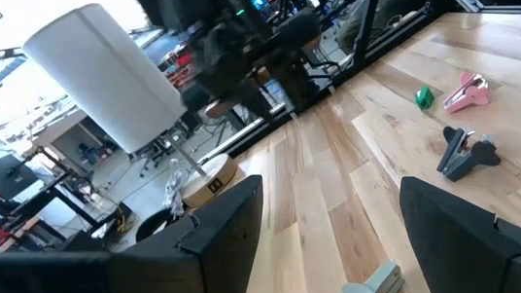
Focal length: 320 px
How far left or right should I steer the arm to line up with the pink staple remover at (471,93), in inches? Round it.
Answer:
Right 7 inches
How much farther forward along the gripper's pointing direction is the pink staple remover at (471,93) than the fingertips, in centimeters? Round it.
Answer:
28 centimeters
